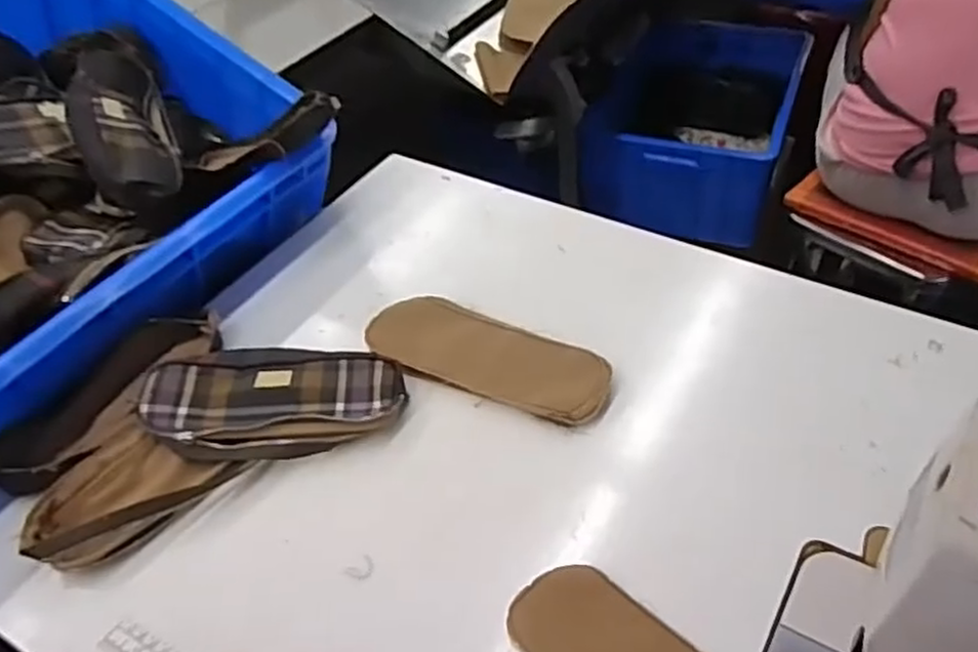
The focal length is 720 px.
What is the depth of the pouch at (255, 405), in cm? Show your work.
Opposite edges: (138, 405), (407, 405)
Physical size: about 19.8 cm
Size in the image = 407 - 138 = 269 px
Distance = focal length * physical size / size in the image = 720 * 19.8 / 269 = 53.0 cm
